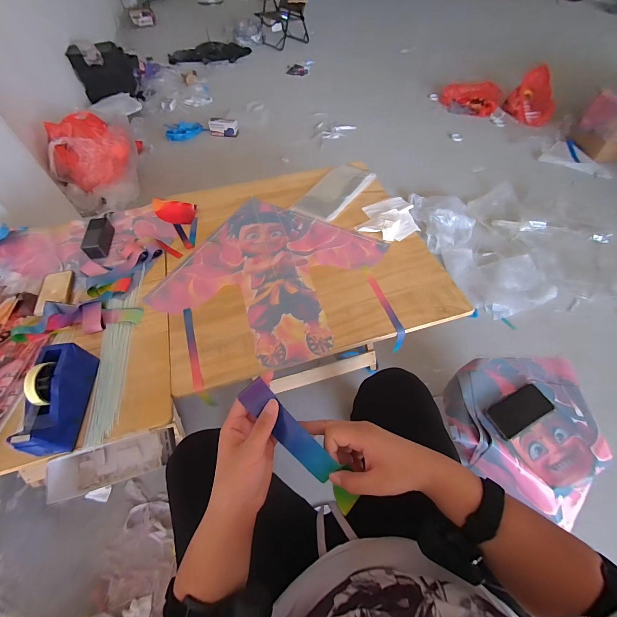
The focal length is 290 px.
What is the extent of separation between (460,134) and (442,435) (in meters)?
2.164

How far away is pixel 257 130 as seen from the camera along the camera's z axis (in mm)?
2269

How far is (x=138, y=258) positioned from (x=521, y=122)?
8.641 feet

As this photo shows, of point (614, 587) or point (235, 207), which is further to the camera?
point (235, 207)

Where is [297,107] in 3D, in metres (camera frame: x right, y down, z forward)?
(-0.087, -1.657, 2.420)

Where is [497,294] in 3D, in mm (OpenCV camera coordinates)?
(866, -63, 1341)

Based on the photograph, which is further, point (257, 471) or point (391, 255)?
point (391, 255)

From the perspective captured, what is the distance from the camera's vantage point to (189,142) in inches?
86.25

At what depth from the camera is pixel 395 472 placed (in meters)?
0.338

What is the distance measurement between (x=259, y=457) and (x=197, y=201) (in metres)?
0.923

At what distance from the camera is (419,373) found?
1.275 m

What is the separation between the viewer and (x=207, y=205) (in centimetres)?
100.3

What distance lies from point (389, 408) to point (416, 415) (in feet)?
0.192

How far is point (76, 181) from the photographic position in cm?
168.3

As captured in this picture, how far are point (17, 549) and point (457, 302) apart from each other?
146.7 cm

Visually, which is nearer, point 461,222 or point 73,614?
point 73,614

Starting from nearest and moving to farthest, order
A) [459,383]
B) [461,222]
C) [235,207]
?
1. [459,383]
2. [235,207]
3. [461,222]

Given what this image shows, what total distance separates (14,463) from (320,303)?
0.744 meters

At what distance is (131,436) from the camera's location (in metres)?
0.601

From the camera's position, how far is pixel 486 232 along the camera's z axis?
1.562 m

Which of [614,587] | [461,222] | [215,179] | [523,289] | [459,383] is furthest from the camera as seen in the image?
[215,179]

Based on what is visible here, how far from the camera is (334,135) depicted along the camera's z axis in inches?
85.07

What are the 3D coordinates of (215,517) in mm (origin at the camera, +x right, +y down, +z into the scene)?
(-101, 227, 319)
